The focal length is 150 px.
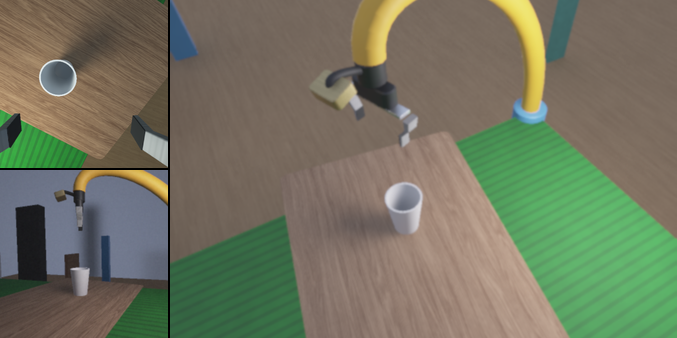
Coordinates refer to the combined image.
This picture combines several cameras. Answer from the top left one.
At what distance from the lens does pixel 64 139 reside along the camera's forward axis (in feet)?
1.46

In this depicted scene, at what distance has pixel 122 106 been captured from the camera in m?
0.42

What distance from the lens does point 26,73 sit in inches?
15.15

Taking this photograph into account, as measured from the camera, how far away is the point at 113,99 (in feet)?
1.34

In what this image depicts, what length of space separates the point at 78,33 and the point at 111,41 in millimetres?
84

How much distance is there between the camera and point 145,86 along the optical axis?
40.1cm

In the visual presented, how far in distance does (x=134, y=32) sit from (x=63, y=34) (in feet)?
0.57

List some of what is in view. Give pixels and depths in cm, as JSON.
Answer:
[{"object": "cup", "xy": [58, 77], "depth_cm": 38.0}]

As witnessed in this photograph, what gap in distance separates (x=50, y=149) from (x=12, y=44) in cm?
33.3

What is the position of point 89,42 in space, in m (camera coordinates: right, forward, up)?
(0.015, 0.366, 0.105)

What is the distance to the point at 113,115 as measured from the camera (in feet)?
1.39

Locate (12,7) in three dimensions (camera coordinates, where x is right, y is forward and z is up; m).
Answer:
(-0.172, 0.340, 0.184)

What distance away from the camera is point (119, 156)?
1.47m

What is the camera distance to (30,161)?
466 mm
